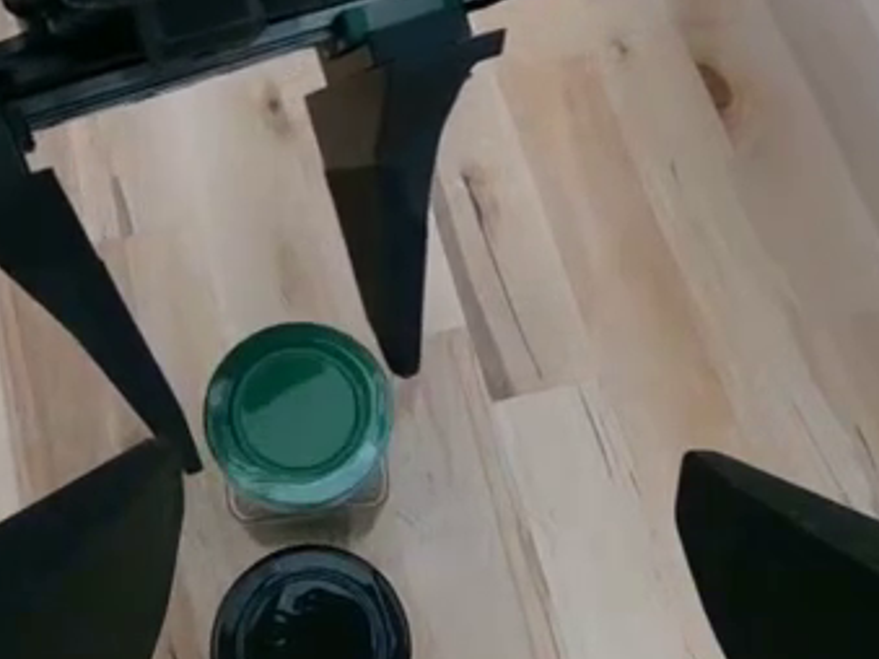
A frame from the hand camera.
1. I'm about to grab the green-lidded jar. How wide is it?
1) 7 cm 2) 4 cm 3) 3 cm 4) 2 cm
2)
